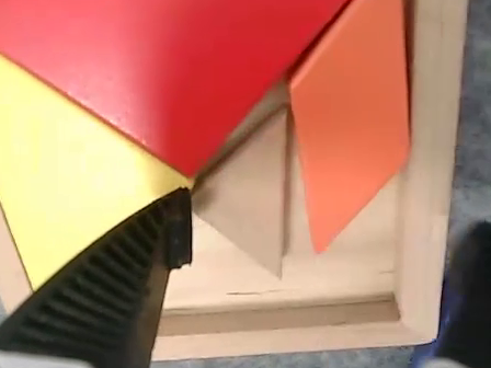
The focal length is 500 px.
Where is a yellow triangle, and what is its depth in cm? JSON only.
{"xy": [47, 162], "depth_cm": 12.7}
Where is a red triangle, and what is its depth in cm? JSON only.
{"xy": [168, 52], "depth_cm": 10.8}
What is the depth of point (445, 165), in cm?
12.4
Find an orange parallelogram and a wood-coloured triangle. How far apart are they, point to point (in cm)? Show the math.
Orange parallelogram: pixel (353, 107), depth ≈ 11.4 cm
Wood-coloured triangle: pixel (254, 195), depth ≈ 13.0 cm
Difference in the image plane ≈ 3.1 cm
Depth difference = 13.0 - 11.4 = 1.6 cm
Total distance = √(difference in the image plane² + depth difference²) = √(3.1² + 1.6²) = 3.5 cm
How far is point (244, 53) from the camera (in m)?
0.107
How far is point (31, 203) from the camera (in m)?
0.133
